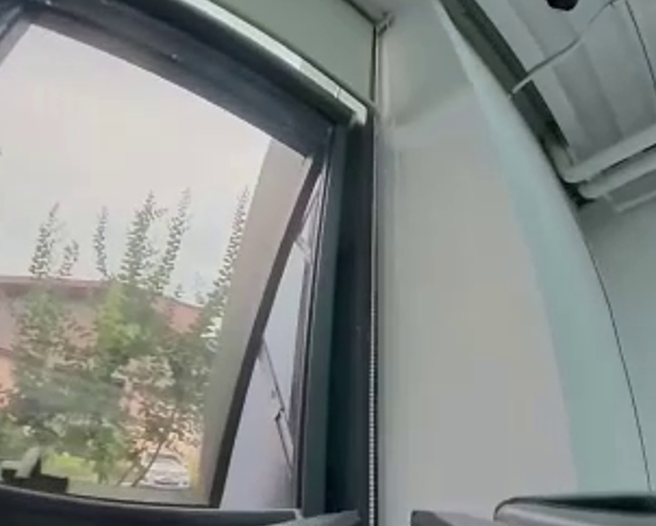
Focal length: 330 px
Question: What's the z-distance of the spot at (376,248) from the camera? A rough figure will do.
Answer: Roughly 527 millimetres.

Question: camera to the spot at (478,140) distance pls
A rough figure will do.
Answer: Roughly 435 millimetres.

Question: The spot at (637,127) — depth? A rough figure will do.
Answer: Roughly 1391 millimetres.

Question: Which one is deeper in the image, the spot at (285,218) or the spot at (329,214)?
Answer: The spot at (285,218).

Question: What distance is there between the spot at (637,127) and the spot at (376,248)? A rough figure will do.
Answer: Roughly 2018 millimetres.

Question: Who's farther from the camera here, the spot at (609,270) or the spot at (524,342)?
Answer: The spot at (609,270).

